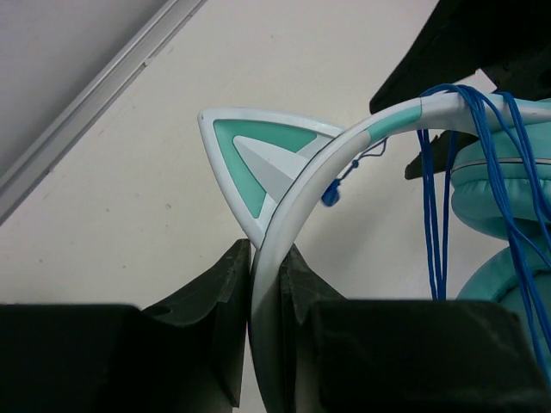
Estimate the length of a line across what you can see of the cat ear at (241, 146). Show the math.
Physical size ≈ 4.1 cm
Endpoints: (199, 116), (292, 183)
Apparent size = √((292 − 199)² + (183 − 116)²) = 115 px
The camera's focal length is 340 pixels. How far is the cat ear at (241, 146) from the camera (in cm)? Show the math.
Distance from the camera = focal length × physical size ÷ apparent size = 340 × 4.1 ÷ 115 = 12.1 cm
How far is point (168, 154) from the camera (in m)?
0.47
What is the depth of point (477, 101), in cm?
12.4
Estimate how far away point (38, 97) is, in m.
0.46
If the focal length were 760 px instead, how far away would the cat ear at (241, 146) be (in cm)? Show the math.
Distance from the camera = focal length × physical size ÷ apparent size = 760 × 4.1 ÷ 115 = 27.1 cm
